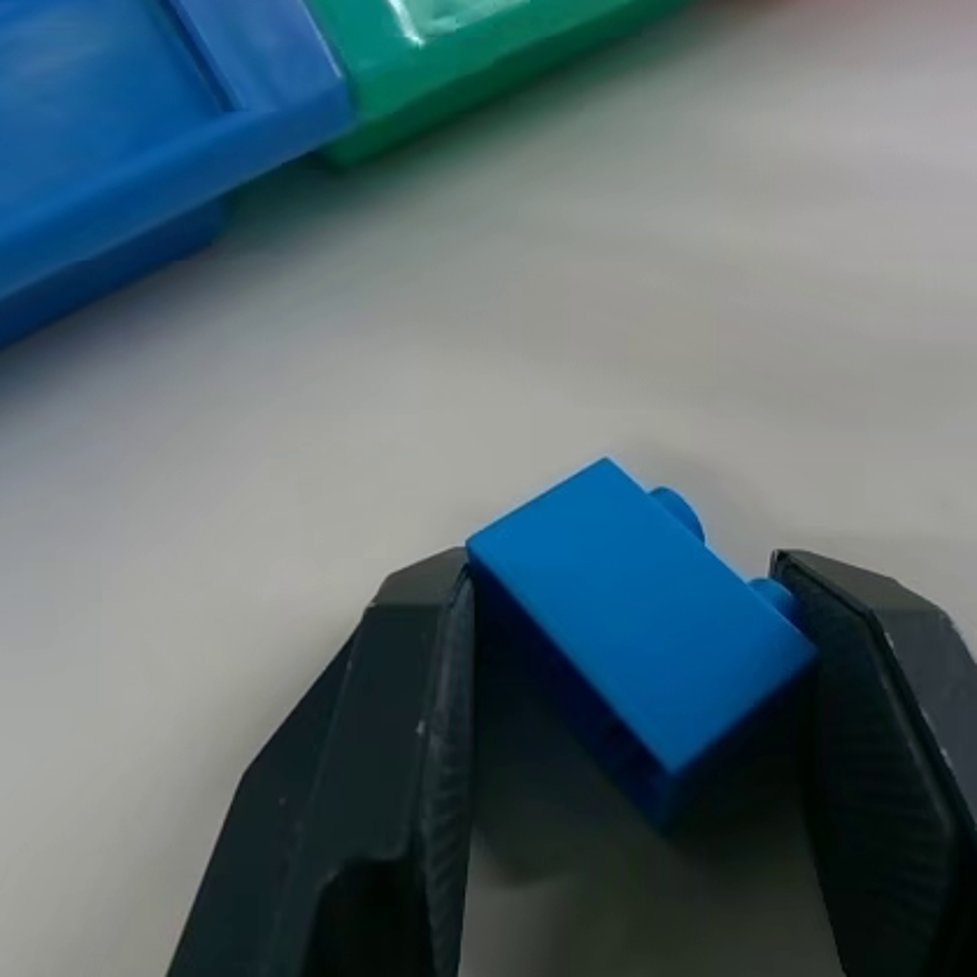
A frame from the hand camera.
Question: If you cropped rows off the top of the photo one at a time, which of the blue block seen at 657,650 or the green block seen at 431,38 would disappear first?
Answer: the green block

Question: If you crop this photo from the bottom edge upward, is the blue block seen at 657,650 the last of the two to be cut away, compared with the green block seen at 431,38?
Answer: no

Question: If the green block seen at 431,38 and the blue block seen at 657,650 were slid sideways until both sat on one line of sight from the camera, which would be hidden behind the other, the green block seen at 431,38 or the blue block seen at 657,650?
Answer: the green block

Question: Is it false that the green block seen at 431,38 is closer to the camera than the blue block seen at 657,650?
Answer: yes

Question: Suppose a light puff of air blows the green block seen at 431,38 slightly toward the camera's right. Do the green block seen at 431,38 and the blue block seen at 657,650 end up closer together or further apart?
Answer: closer together

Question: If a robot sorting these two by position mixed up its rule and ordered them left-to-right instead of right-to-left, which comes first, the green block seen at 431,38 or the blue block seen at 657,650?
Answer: the green block

